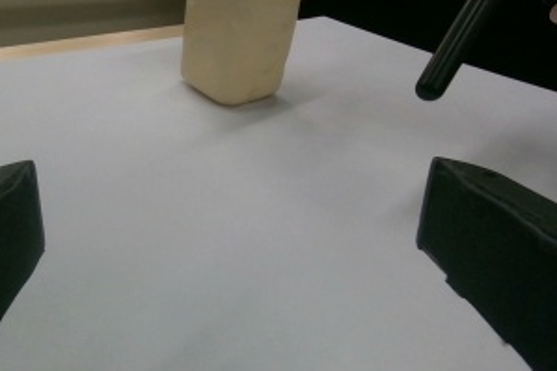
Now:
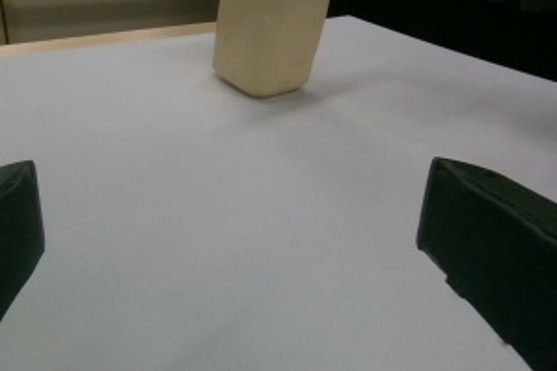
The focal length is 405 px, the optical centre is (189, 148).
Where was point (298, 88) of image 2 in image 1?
[270, 95]
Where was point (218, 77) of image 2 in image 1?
[187, 85]
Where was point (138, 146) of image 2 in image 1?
[98, 163]
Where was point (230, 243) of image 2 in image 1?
[191, 272]
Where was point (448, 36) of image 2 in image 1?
[422, 34]
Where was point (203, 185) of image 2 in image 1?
[166, 206]
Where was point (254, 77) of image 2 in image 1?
[223, 85]
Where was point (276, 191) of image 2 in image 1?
[244, 210]
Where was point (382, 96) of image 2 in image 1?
[357, 101]
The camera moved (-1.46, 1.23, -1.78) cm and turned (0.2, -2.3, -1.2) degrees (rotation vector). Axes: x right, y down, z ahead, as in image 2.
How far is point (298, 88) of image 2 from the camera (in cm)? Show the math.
Match in image 1: (270, 95)
Lens distortion: small
Corrected for the turn = (270, 95) rotated by (-0.2, 2.3, 1.2) degrees = (288, 98)
Parallax in x = 288 - 298 = -10 px
Pixels from centre = 288 - 189 = 99 px
Depth = (focal length × move right - pixels from centre × move ahead) / parallax = (405 × (-1.46) - 99 × (-1.78)) / (-10) = (-591.3 - (-176.22)) / (-10) = -415.08 / (-10) = 41.5 cm
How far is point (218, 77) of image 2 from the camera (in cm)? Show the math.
Match in image 1: (187, 85)
Lens distortion: small
Corrected for the turn = (187, 85) rotated by (-0.2, 2.3, 1.2) degrees = (205, 87)
Parallax in x = 205 - 218 = -13 px
Pixels from centre = 205 - 189 = 16 px
Depth = (focal length × move right - pixels from centre × move ahead) / parallax = (405 × (-1.46) - 16 × (-1.78)) / (-13) = (-591.3 - (-28.48)) / (-13) = -562.82 / (-13) = 43.3 cm
